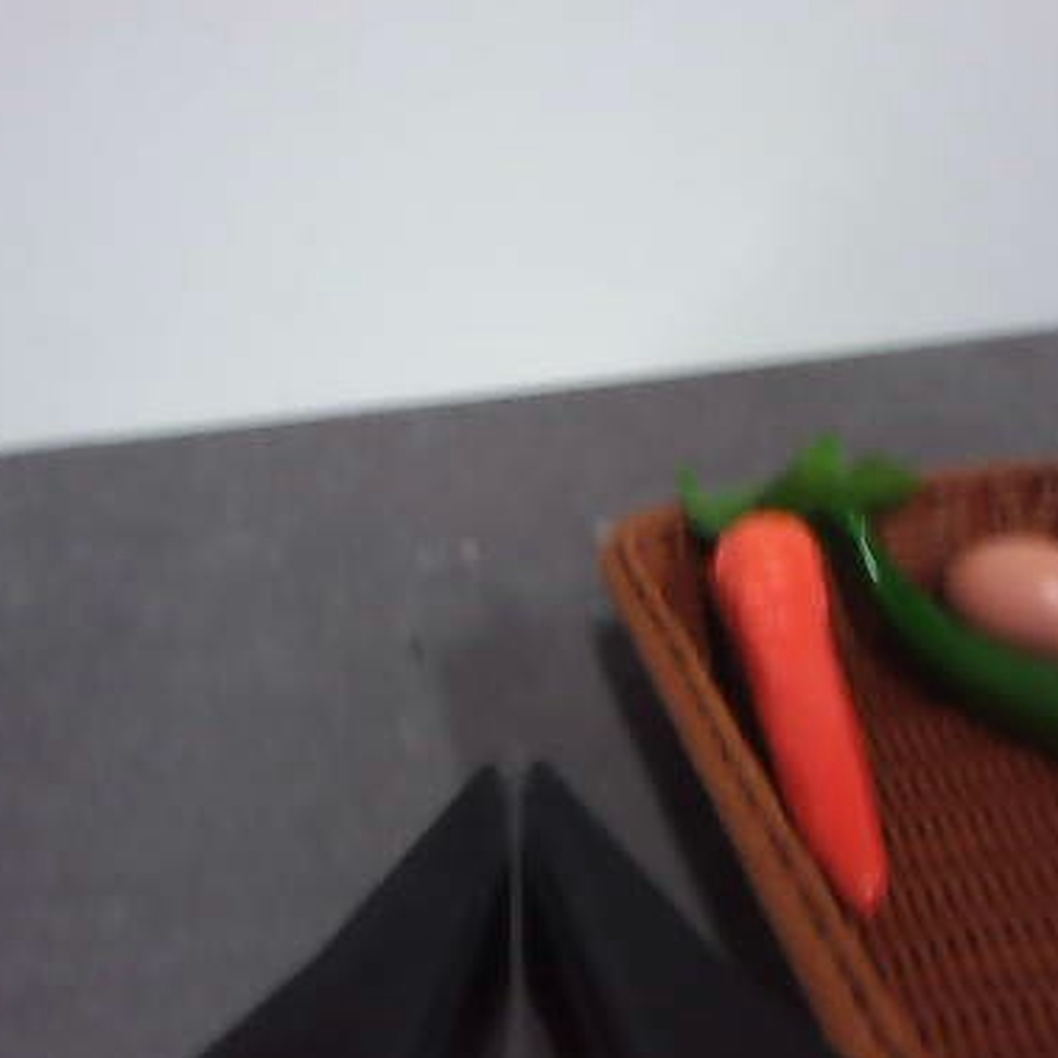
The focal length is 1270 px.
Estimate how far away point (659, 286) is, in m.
0.75
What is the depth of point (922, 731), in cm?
41.4
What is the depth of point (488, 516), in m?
0.62
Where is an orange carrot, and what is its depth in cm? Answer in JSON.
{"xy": [771, 589], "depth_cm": 40.5}
